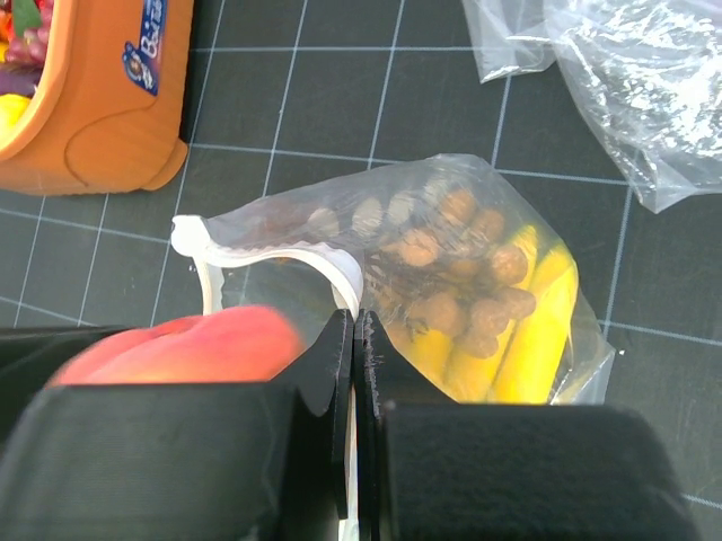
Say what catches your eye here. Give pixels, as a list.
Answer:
- peach [181,347]

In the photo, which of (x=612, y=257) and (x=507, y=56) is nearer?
(x=612, y=257)

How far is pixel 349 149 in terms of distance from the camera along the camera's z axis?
0.41m

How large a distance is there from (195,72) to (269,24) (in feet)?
0.32

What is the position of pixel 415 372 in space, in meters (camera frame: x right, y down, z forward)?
(0.011, 0.021, 0.092)

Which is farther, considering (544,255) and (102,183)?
(102,183)

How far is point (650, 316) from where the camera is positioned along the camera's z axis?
320 millimetres

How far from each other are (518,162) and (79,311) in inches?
19.41

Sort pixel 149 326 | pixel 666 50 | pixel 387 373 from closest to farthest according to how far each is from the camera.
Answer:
pixel 387 373
pixel 666 50
pixel 149 326

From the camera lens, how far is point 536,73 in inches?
14.35

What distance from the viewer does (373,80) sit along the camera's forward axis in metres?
0.41

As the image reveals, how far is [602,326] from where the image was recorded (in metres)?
0.33

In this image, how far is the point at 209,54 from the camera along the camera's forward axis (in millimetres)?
479

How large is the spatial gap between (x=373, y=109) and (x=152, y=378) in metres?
0.36

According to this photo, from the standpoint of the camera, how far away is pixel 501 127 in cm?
37.0

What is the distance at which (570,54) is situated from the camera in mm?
333

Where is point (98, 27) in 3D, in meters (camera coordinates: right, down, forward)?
(-0.209, -0.192, 0.345)

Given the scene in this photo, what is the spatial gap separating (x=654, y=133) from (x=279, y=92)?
333 millimetres
